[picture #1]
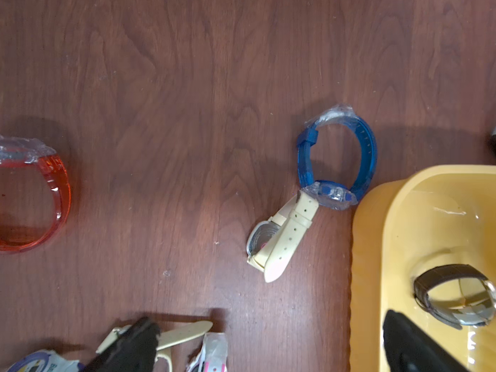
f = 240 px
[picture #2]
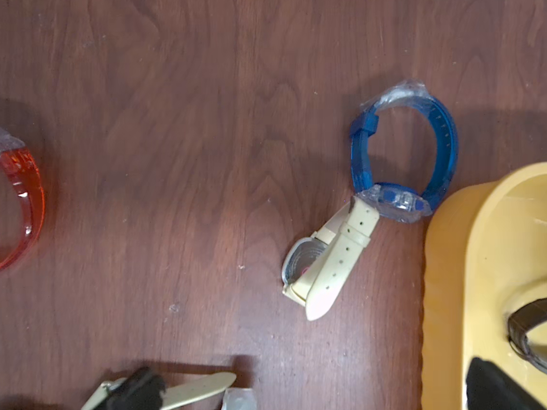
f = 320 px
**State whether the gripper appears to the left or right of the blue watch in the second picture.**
left

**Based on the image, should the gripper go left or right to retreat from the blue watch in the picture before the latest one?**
left

